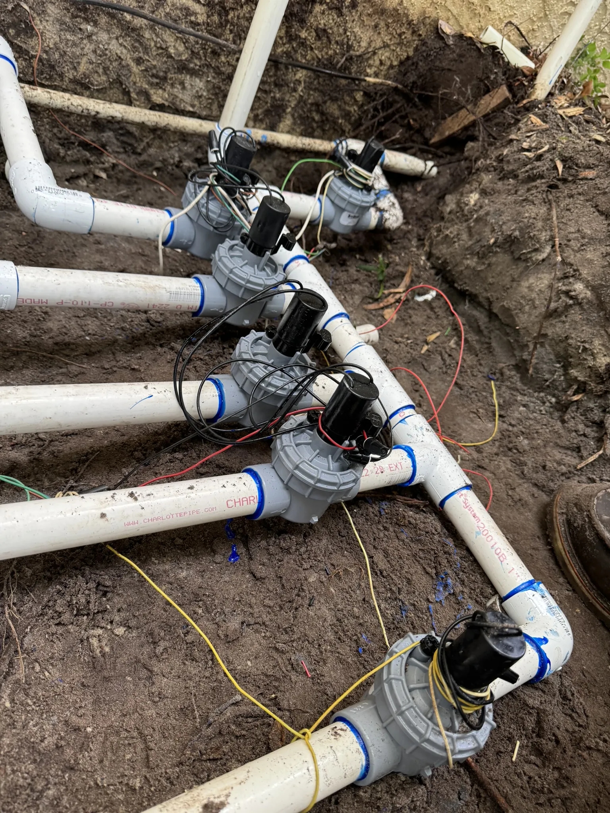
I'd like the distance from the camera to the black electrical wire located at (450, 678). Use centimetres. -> That's 49.4 centimetres.
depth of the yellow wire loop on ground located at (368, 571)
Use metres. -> 0.700 metres.
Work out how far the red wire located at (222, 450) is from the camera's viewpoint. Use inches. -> About 28.7 inches from the camera.
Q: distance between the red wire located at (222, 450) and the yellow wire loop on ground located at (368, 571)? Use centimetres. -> approx 22.4 centimetres
